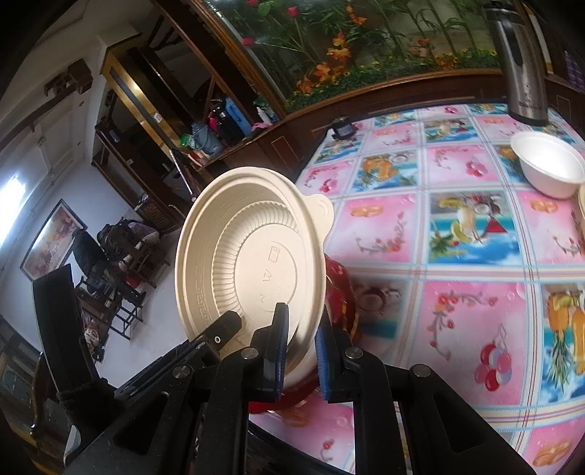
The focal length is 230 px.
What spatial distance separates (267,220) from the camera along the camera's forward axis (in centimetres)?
17.4

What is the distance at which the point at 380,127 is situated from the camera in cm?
51.8

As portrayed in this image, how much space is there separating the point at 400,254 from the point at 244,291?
0.19 m

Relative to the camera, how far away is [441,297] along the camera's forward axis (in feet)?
0.65

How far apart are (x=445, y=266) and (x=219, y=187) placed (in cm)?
24.3

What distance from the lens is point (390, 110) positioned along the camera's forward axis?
0.56 metres

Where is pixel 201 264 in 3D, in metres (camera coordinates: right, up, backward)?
(-0.086, -0.012, -0.187)

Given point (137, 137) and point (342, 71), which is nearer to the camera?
point (342, 71)

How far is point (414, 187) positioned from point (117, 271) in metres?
3.24

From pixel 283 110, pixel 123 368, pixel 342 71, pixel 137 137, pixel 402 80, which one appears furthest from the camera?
pixel 137 137

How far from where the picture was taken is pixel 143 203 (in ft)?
11.28

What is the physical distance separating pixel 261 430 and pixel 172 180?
14.621ft

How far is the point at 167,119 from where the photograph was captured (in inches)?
62.97

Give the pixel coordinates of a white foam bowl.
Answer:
(548, 168)

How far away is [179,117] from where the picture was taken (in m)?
1.71

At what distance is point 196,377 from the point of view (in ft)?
0.23

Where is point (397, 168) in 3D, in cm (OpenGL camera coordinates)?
(18.4, 15.4, -36.8)

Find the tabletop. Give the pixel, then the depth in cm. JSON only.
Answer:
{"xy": [457, 234], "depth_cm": 22.9}

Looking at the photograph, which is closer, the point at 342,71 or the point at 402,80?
the point at 402,80
